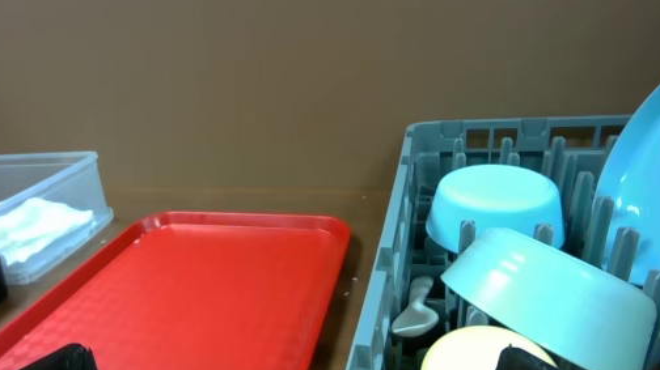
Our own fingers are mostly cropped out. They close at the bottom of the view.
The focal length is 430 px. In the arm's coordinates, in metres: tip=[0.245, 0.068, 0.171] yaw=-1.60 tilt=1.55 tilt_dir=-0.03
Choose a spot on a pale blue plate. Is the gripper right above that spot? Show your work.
Pale blue plate: at (659, 171)
Where the gripper would land: below the picture
Gap right in the picture: about 0.305 m
Gap up in the picture: about 0.271 m
Picture right, in the arm's axes = (cos(yaw), sin(yaw)) = (cos(-1.60), sin(-1.60)) = (-0.029, -1.000)
Picture up, in the arm's axes = (-sin(yaw), cos(yaw)) = (1.000, -0.029)
Move = gap right * picture right + gap up * picture up = 0.305 * (-0.029, -1.000) + 0.271 * (1.000, -0.029) = (0.262, -0.313) m
New position = tip + move = (0.245, 0.068) + (0.262, -0.313) = (0.507, -0.245) m
Distance to move = sqrt(0.262^2 + (-0.313)^2) = 0.408 m
Lined up (within 0.02 m)? 0.408 >= 0.02, so no
